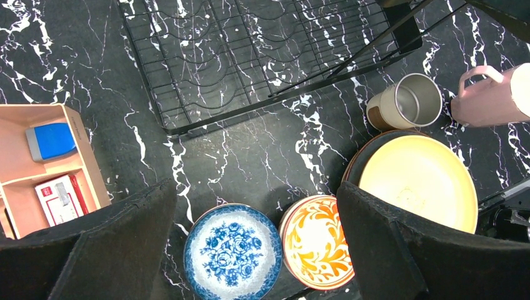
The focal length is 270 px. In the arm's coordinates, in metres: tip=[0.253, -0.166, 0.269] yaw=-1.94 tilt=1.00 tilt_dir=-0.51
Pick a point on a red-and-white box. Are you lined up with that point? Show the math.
Red-and-white box: pixel (61, 203)
Where the gripper would land if lowered straight down: (221, 183)
Offset right in the picture: about -0.192 m
Offset up in the picture: about -0.024 m
Picture right, in the arm's axes = (cos(yaw), sin(yaw)) = (cos(-1.94), sin(-1.94)) = (-0.361, -0.933)
Picture up, in the arm's axes = (-sin(yaw), cos(yaw)) = (0.933, -0.361)
Move = offset right * picture right + offset up * picture up = -0.192 * (-0.361, -0.933) + (-0.024) * (0.933, -0.361) = (0.047, 0.188) m
Goal = tip + move = (0.253, -0.166) + (0.047, 0.188) = (0.300, 0.022) m
Distance to move = sqrt(0.047^2 + 0.188^2) = 0.194 m
Lined up (within 0.02 m)? 0.194 >= 0.02, so no
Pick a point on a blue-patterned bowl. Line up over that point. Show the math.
Blue-patterned bowl: pixel (232, 248)
Where the gripper would land if lowered straight down: (221, 183)
Offset right in the picture: about 0.014 m
Offset up in the picture: about -0.089 m
Picture right, in the arm's axes = (cos(yaw), sin(yaw)) = (cos(-1.94), sin(-1.94)) = (-0.361, -0.933)
Picture up, in the arm's axes = (-sin(yaw), cos(yaw)) = (0.933, -0.361)
Move = offset right * picture right + offset up * picture up = 0.014 * (-0.361, -0.933) + (-0.089) * (0.933, -0.361) = (-0.088, 0.019) m
Goal = tip + move = (0.253, -0.166) + (-0.088, 0.019) = (0.165, -0.147) m
Distance to move = sqrt((-0.088)^2 + 0.019^2) = 0.090 m
Lined up before the move (within 0.02 m)? 0.090 >= 0.02, so no
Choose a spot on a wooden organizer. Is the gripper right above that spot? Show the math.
Wooden organizer: pixel (22, 172)
Where the gripper would land if lowered straight down: (221, 183)
Offset right in the picture: about -0.230 m
Offset up in the picture: about 0.012 m
Picture right, in the arm's axes = (cos(yaw), sin(yaw)) = (cos(-1.94), sin(-1.94)) = (-0.361, -0.933)
Picture up, in the arm's axes = (-sin(yaw), cos(yaw)) = (0.933, -0.361)
Move = offset right * picture right + offset up * picture up = -0.230 * (-0.361, -0.933) + 0.012 * (0.933, -0.361) = (0.094, 0.210) m
Goal = tip + move = (0.253, -0.166) + (0.094, 0.210) = (0.347, 0.044) m
Distance to move = sqrt(0.094^2 + 0.210^2) = 0.230 m
Lined up (within 0.02 m)? 0.230 >= 0.02, so no
